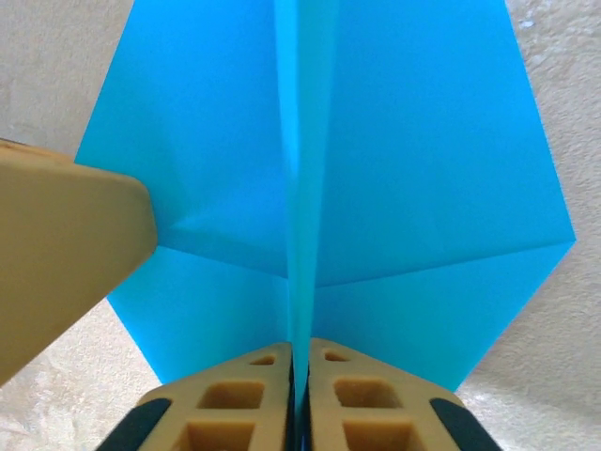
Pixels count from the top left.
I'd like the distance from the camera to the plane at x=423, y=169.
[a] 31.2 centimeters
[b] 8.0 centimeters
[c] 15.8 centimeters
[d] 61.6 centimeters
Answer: [b] 8.0 centimeters
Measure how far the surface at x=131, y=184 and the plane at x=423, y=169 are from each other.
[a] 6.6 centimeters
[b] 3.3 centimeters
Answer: [a] 6.6 centimeters
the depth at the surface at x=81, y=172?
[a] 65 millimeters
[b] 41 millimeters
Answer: [a] 65 millimeters
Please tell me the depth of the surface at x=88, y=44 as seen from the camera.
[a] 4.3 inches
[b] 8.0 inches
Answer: [a] 4.3 inches
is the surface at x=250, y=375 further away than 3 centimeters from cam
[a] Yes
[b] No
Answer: [a] Yes
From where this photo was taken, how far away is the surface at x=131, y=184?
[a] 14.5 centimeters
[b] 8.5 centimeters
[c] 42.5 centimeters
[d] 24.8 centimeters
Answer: [b] 8.5 centimeters
